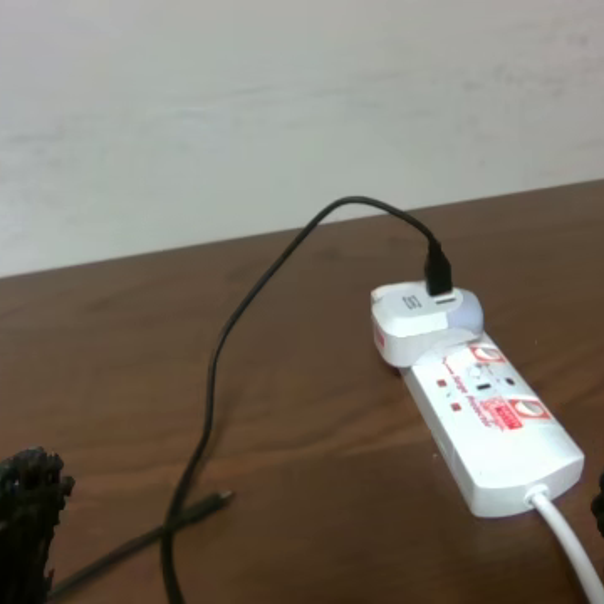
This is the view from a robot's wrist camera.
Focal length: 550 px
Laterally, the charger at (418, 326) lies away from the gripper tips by 6 centimeters right.
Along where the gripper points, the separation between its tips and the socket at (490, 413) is 17 centimeters.
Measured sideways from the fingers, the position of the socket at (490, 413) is 9 centimeters right.
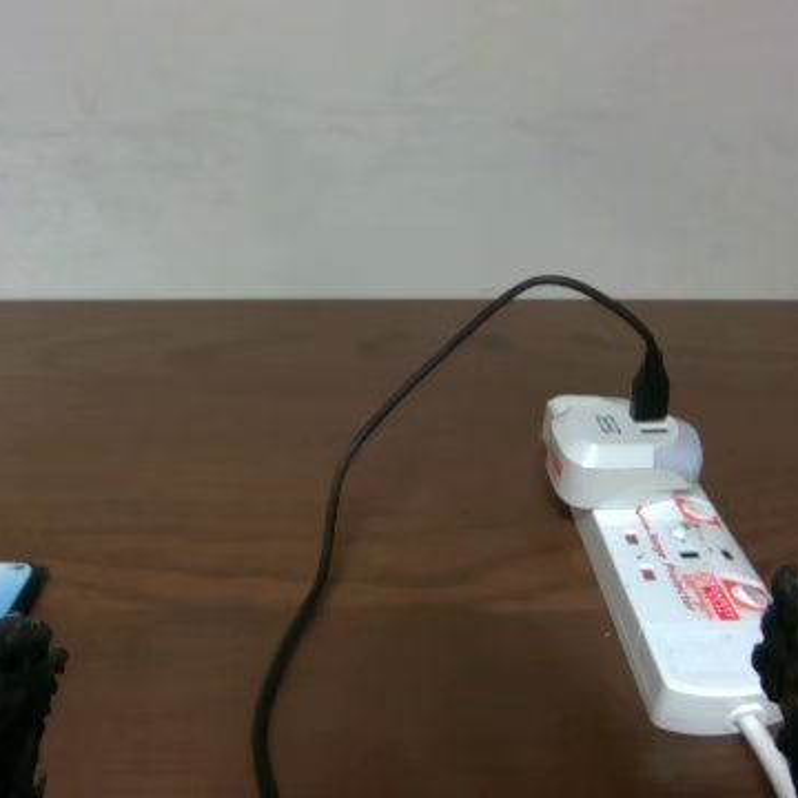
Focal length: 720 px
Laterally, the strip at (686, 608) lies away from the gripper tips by 12 centimeters right.
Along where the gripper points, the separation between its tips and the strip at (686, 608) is 15 centimeters.
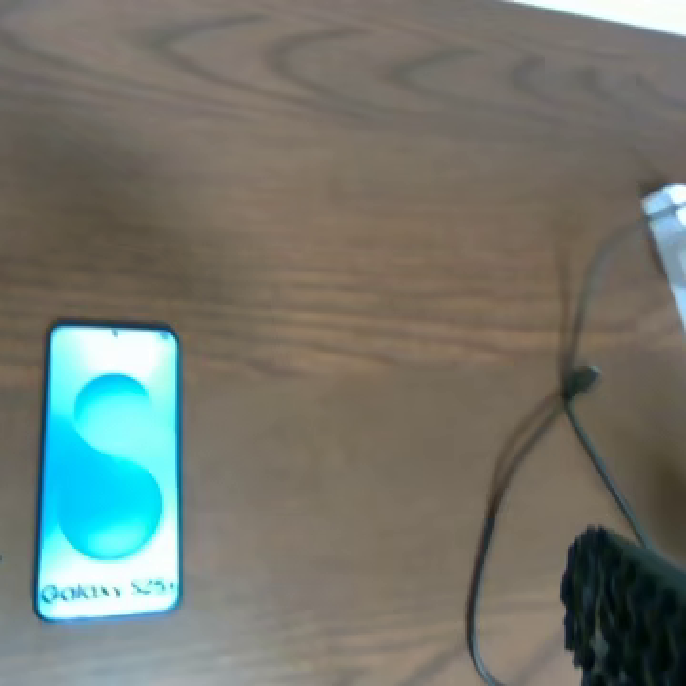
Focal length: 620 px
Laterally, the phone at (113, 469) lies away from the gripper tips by 9 centimeters left.
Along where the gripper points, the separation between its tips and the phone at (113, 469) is 20 centimeters.
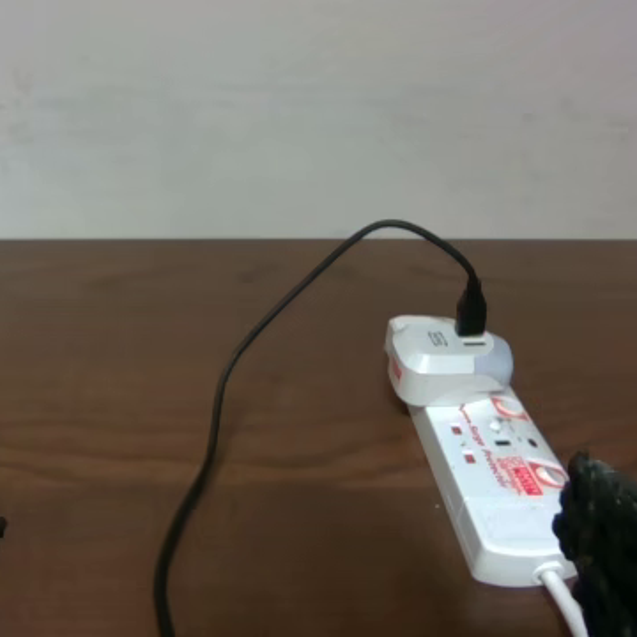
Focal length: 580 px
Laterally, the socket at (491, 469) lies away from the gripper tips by 12 centimeters right.
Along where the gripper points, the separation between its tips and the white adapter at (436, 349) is 23 centimeters.
